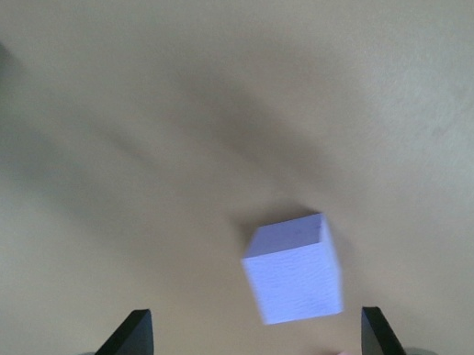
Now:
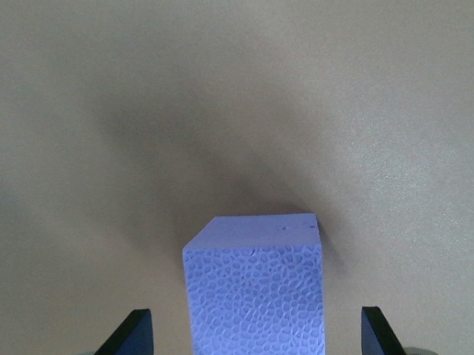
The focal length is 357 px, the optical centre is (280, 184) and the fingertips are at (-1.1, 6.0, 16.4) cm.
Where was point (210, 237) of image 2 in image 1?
[256, 244]
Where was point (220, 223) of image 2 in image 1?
[261, 232]
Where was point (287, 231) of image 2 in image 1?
[302, 234]
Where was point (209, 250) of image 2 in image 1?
[259, 256]
